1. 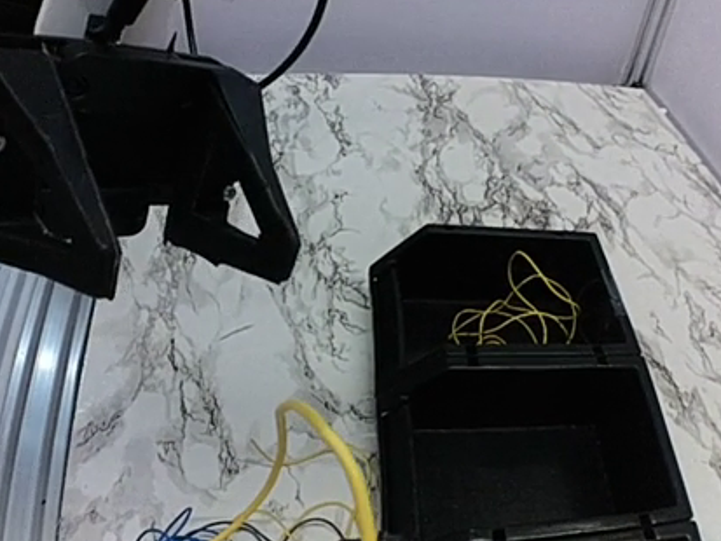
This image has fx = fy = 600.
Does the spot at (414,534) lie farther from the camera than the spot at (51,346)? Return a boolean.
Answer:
False
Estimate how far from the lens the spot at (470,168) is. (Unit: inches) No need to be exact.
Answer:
~25 inches
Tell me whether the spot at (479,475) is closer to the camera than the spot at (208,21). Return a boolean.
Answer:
True
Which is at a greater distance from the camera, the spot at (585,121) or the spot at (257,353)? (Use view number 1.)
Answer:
The spot at (585,121)
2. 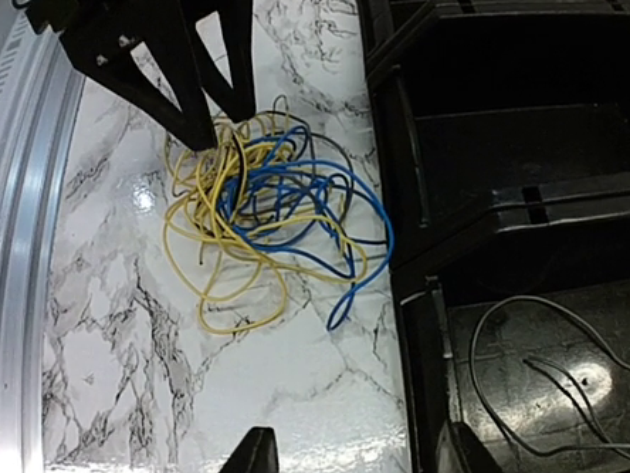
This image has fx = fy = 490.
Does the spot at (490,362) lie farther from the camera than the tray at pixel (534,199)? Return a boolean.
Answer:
True
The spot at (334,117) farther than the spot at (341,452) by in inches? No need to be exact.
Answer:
~3 inches
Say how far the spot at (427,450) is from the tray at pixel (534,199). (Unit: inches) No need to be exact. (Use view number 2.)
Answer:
~4 inches
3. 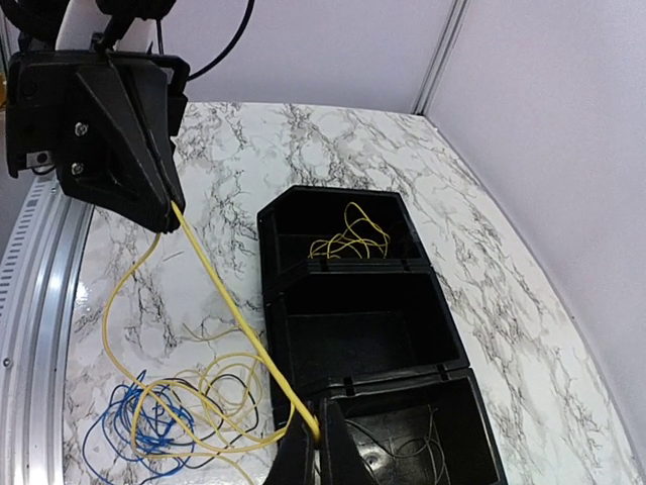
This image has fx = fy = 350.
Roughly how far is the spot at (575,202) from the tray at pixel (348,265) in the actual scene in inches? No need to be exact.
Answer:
~17 inches
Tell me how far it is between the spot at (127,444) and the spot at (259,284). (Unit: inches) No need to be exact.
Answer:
~9 inches
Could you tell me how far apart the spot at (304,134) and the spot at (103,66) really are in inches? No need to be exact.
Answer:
~21 inches
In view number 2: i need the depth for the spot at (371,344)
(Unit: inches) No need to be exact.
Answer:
~9 inches
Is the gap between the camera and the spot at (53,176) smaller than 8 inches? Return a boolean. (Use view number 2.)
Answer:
False
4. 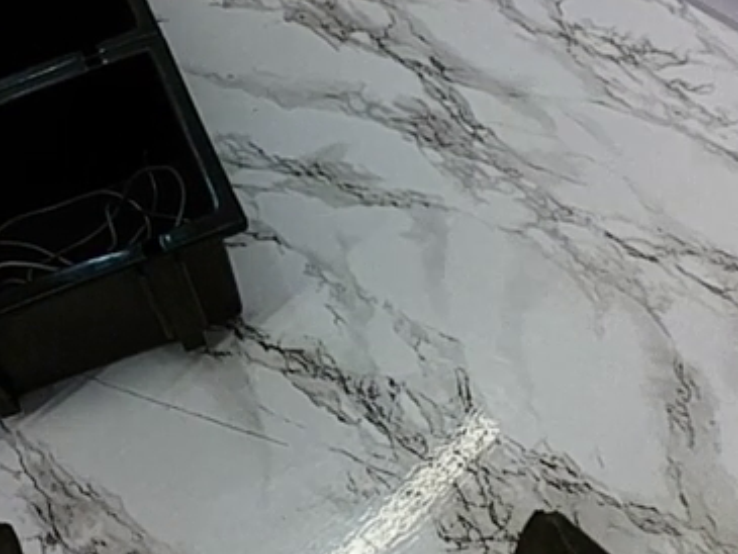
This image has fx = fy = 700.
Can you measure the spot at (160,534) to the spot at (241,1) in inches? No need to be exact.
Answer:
~13 inches
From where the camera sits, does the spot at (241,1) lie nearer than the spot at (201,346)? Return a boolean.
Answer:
False
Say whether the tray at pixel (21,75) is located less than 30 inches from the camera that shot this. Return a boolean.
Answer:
True
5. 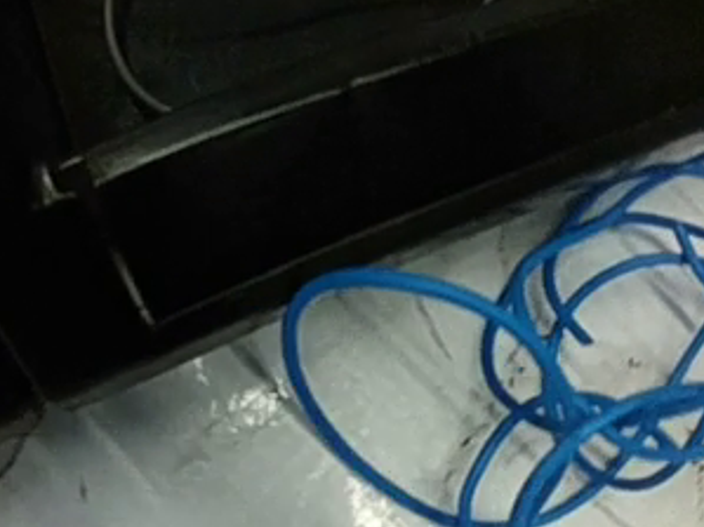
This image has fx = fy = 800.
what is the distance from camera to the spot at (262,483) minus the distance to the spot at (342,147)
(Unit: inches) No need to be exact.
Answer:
~1 inch
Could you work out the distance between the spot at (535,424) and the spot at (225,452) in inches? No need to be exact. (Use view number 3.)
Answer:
~14 inches
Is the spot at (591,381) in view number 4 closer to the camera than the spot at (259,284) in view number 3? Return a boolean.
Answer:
True
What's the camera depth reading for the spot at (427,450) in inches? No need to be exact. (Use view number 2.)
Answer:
~7 inches
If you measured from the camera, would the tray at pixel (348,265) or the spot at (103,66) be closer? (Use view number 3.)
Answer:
The spot at (103,66)
